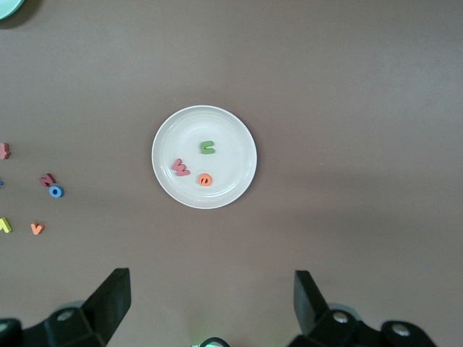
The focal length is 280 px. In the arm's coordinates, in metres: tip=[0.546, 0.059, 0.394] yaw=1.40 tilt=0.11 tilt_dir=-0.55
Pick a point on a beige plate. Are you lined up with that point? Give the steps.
Beige plate: at (231, 152)
Spot straight below the gripper: (234, 160)
Offset right in the picture ~ -0.004 m
Offset up in the picture ~ 0.018 m
Picture right, in the arm's axes = (cos(yaw), sin(yaw)) = (cos(1.40), sin(1.40)) = (0.170, 0.985)
Picture up, in the arm's axes = (-sin(yaw), cos(yaw)) = (-0.985, 0.170)
Move = offset right * picture right + offset up * picture up = -0.004 * (0.170, 0.985) + 0.018 * (-0.985, 0.170) = (-0.018, -0.001) m
Target = tip + move = (0.546, 0.059) + (-0.018, -0.001) = (0.528, 0.058) m
Length of the move = sqrt((-0.018)**2 + (-0.001)**2) = 0.018 m
Lined up (within 0.02 m)? 0.018 < 0.02, so yes
